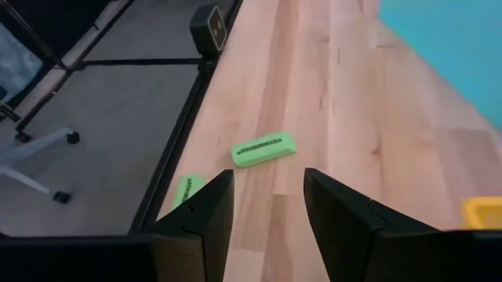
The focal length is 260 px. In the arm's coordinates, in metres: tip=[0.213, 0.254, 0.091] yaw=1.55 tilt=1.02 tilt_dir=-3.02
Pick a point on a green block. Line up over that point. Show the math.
Green block: at (272, 146)
Where the gripper would land: (294, 245)
Error right in the image ~ -0.011 m
Error up in the image ~ 0.085 m
Image right, in the arm's axes = (cos(yaw), sin(yaw)) = (cos(1.55), sin(1.55)) = (0.021, 1.000)
Image up, in the arm's axes = (-sin(yaw), cos(yaw)) = (-1.000, 0.021)
Move = error right * image right + error up * image up = -0.011 * (0.021, 1.000) + 0.085 * (-1.000, 0.021) = (-0.085, -0.009) m
Goal = tip + move = (0.213, 0.254) + (-0.085, -0.009) = (0.128, 0.245) m
Length of the move = sqrt((-0.085)**2 + (-0.009)**2) = 0.085 m
Already lined up (within 0.02 m)? 0.085 >= 0.02, so no
